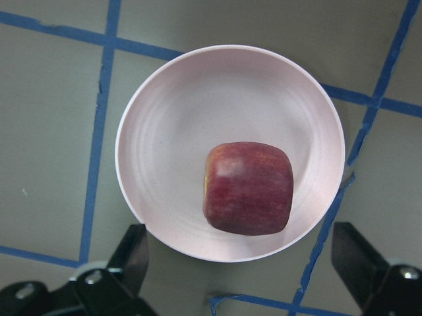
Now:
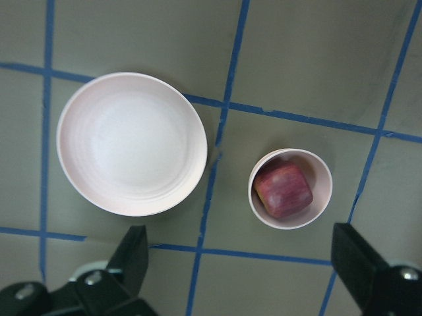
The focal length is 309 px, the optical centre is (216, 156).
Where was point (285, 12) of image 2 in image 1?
out of view
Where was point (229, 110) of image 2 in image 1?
[379, 110]
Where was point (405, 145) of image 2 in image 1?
out of view
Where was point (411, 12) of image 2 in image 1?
out of view
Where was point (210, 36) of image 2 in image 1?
out of view
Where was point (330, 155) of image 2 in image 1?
out of view
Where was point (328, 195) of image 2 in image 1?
out of view
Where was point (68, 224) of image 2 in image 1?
hidden
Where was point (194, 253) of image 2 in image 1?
[289, 311]
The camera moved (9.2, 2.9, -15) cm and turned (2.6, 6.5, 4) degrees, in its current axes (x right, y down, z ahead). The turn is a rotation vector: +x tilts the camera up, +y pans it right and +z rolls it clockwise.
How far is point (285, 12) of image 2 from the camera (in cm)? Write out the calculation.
Same point in image 1: out of view, so can't triangulate
Depth ≈ 41.1 cm
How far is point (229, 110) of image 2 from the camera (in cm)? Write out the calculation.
Same point in image 1: (379, 110)
Lens distortion: small
Without the rotation = (379, 110) rotated by (-2.6, -6.5, -4) degrees = (333, 117)
Shift in x = 333 − 229 = 104 px
Pixels from centre = 333 − 216 = 117 px
Depth = (focal length × move right − pixels from centre × move ahead) / shift = (309 × 9.2 − 117 × (-15)) / 104 = (2842.8 − (-1755)) / 104 = 4597.8 / 104 = 44.2 cm
